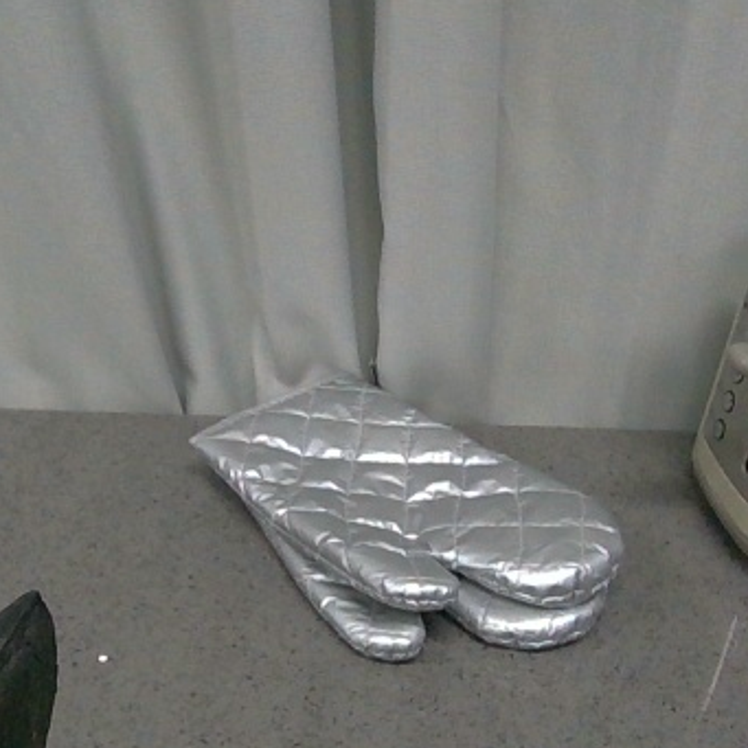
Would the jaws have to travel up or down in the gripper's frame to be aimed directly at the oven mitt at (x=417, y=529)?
down

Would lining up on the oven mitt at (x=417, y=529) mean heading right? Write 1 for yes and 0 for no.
1

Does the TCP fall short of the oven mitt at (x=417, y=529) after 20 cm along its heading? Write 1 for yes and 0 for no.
1

